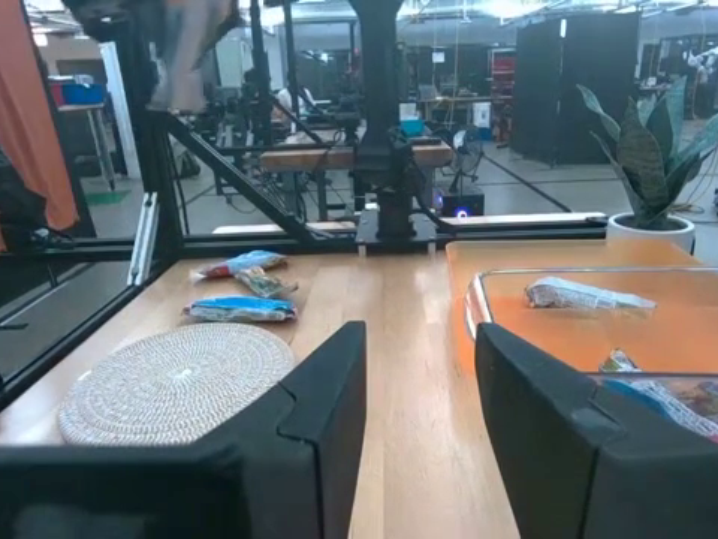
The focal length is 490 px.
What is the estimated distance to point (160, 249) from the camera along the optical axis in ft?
2.464

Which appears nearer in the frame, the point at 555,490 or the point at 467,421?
the point at 555,490

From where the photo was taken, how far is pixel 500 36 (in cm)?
414.5

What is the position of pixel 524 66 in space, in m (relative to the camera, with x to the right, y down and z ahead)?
(1.484, -1.816, 4.270)

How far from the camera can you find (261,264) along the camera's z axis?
67.8 centimetres

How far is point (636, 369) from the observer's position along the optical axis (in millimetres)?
389

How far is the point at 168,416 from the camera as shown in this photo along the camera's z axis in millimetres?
378

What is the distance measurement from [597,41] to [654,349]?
423.3cm

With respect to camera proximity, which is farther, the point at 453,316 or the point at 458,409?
the point at 453,316

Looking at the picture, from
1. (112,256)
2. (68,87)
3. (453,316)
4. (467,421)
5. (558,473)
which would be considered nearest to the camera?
(558,473)

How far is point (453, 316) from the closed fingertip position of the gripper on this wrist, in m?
0.410

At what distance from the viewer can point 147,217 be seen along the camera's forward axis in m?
0.718

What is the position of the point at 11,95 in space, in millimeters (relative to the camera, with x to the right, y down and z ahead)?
(-1613, -810, 2312)

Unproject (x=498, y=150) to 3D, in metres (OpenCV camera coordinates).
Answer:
(1.378, -1.167, 4.707)

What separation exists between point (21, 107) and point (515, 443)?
293.3 centimetres

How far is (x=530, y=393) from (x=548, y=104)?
179.52 inches

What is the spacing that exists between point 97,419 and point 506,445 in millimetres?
380

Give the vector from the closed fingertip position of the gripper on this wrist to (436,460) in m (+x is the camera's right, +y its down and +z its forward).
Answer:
(0.038, 0.113, 0.223)

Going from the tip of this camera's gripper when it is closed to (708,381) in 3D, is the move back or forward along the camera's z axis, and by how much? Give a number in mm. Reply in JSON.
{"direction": "forward", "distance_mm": 250}

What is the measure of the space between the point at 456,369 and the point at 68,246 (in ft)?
2.191

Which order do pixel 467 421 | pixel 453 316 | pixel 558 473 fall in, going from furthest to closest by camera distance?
1. pixel 453 316
2. pixel 467 421
3. pixel 558 473

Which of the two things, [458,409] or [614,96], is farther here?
[614,96]

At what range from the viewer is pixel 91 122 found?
3822 mm

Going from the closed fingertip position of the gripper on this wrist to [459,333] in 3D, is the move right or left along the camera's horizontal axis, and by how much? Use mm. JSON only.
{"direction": "right", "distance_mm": 83}

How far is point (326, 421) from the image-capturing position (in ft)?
0.211

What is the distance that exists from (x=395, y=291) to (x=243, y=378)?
24.3cm

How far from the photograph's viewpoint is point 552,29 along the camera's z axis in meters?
3.884
